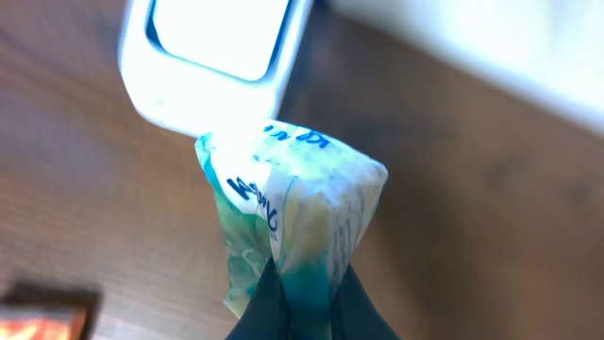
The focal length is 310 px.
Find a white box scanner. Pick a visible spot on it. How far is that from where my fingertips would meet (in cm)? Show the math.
Where the fingertips would meet: pixel (298, 281), depth ≈ 9.5 cm
White box scanner: pixel (209, 50), depth ≈ 16.4 cm
Ahead = object depth - fingertip depth = 16.4 - 9.5 = 6.9 cm
Right of the fingertips ≈ -4.8 cm
Down from the fingertips ≈ -9.8 cm
Distance = sqrt(ahead^2 + right^2 + down^2) = sqrt(6.9^2 + (-4.8)^2 + (-9.8)^2) = 12.9 cm
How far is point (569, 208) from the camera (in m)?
0.288
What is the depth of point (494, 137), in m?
0.281
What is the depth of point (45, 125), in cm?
20.1
